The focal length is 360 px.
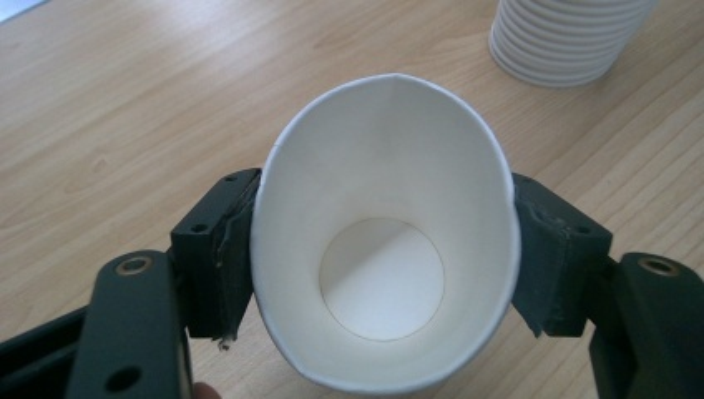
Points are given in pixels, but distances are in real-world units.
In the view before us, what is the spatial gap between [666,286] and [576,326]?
0.067 feet

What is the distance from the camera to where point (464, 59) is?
0.224 meters

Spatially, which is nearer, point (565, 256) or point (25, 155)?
point (565, 256)

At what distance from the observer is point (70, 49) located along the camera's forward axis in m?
0.270

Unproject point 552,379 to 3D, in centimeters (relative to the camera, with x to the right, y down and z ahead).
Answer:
(8.0, 7.2, 14.3)

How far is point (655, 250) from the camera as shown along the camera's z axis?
160mm

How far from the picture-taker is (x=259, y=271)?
0.090 m

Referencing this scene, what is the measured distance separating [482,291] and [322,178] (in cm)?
5.9

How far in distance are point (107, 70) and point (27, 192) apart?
0.099 m

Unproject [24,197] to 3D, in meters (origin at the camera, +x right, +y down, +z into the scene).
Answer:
(-0.195, -0.002, 0.212)

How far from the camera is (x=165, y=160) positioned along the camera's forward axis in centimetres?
21.3

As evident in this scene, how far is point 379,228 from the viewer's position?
0.151m

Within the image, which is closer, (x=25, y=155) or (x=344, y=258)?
(x=344, y=258)

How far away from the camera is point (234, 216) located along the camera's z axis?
0.083 meters

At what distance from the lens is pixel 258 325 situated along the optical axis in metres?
0.165

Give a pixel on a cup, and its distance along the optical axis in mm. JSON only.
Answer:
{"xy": [386, 250], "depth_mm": 145}

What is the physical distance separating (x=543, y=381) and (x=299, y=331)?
0.110 m

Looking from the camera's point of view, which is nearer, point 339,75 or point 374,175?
point 374,175
